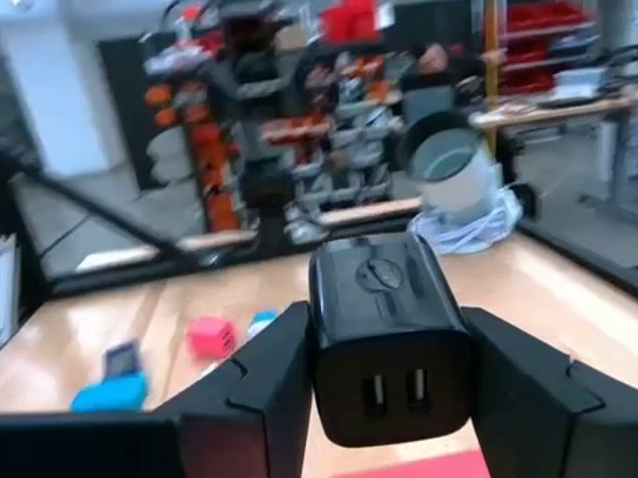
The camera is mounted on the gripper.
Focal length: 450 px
Input: Can you tell me which is farther away, point (39, 113) or the black plug block @ (383, 343)?
Output: point (39, 113)
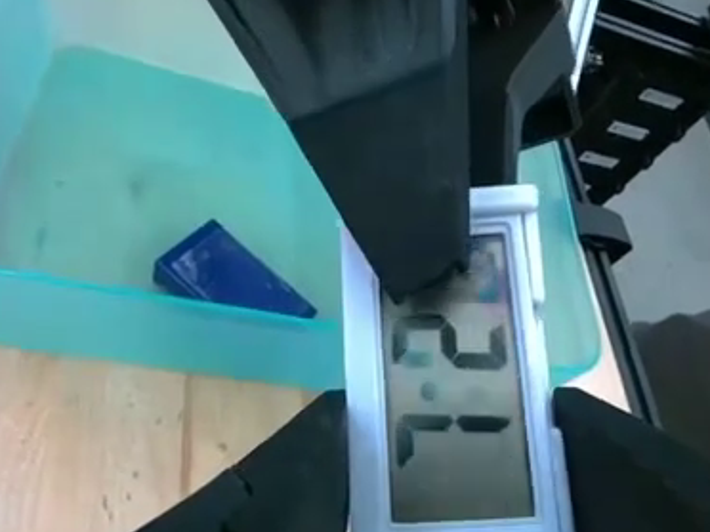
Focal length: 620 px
Input: Can you tell me which is farther away, point (258, 218) or point (382, 487)?
Output: point (258, 218)
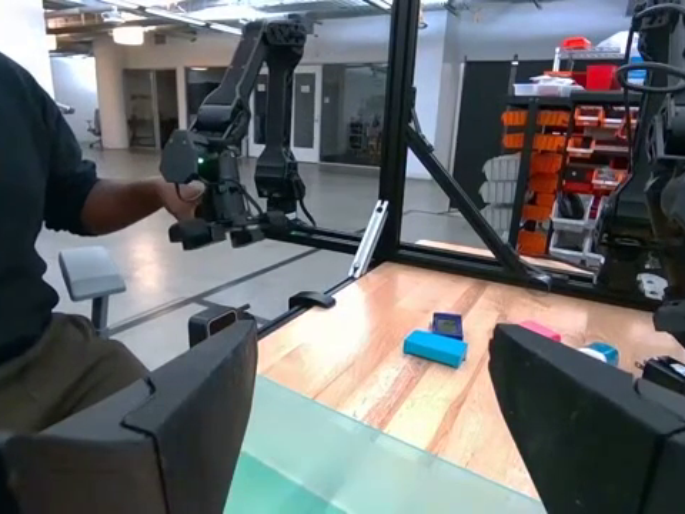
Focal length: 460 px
Input: Can you tell me which is farther away, point (303, 106) or point (580, 437)?
Output: point (303, 106)
